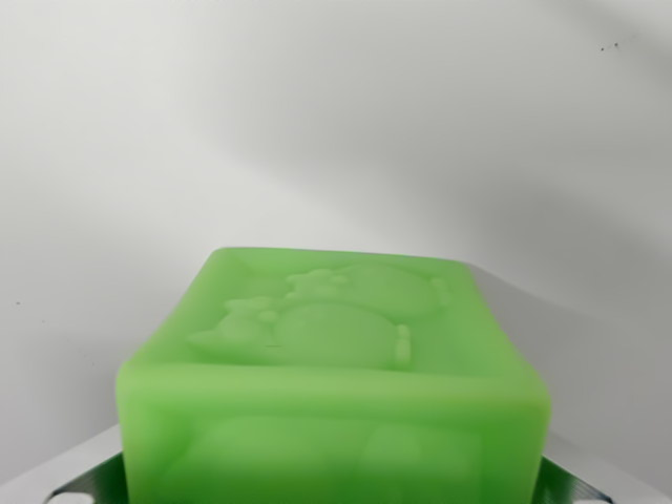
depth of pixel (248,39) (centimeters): 10
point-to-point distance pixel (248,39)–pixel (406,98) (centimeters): 3
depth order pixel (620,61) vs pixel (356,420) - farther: pixel (620,61)
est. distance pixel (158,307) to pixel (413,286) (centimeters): 6
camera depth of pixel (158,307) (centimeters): 12
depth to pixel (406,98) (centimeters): 10
